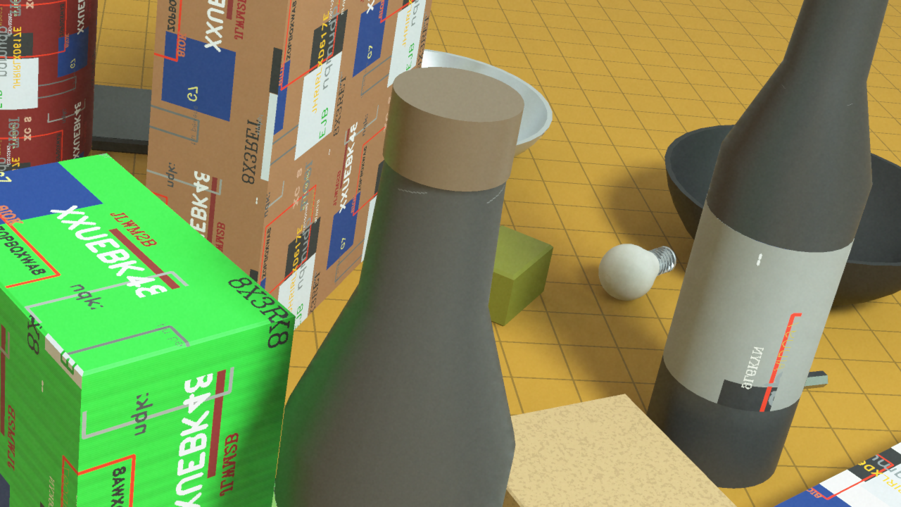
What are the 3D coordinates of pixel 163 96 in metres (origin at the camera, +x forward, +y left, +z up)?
(0.565, 0.114, 0.062)

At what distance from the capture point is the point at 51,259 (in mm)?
380

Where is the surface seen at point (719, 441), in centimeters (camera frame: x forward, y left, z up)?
(58.6, -11.1, -7.7)

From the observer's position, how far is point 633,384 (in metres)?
0.655

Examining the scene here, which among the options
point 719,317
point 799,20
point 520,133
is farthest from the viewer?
point 520,133

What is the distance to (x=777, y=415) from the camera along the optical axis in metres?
0.583

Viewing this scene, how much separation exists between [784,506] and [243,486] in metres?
0.243

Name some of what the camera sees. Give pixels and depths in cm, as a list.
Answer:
- bulb (633, 270): 70.4 cm

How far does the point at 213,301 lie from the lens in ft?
1.229

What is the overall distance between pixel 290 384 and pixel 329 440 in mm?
274

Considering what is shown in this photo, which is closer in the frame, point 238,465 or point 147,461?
point 147,461

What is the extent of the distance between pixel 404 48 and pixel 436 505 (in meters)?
0.368

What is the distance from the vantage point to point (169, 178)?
58.0 cm

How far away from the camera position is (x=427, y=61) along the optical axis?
0.892m

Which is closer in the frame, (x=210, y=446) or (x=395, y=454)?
(x=395, y=454)

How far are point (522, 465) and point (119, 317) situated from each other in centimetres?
22.3

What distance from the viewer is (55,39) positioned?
0.624 meters

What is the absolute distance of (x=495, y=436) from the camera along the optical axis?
1.144 ft
